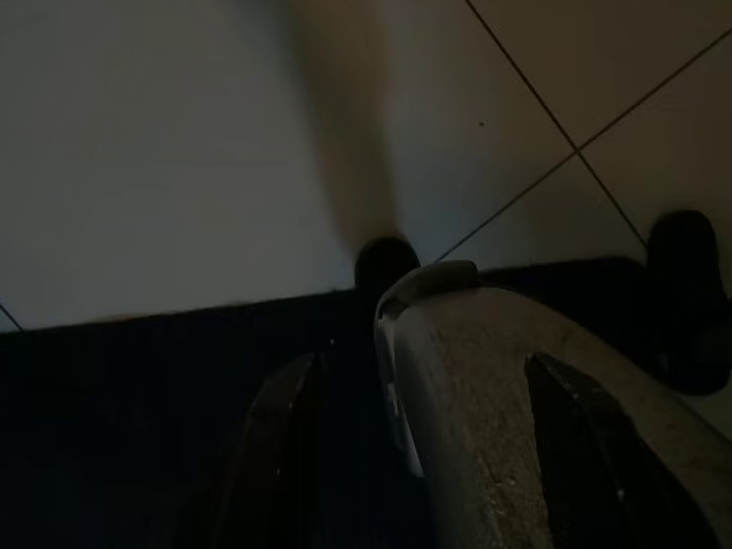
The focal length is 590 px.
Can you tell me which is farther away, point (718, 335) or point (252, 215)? Point (252, 215), it's more distant.
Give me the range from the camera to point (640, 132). Maybe 568 millimeters.
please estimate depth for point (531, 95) Somewhere near 564 millimeters.
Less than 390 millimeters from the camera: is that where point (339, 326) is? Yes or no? no
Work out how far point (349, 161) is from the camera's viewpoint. 573 millimeters from the camera.
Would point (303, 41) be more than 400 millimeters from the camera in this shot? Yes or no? yes
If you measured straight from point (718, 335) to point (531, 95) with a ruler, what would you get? Estimated: 277 millimeters.
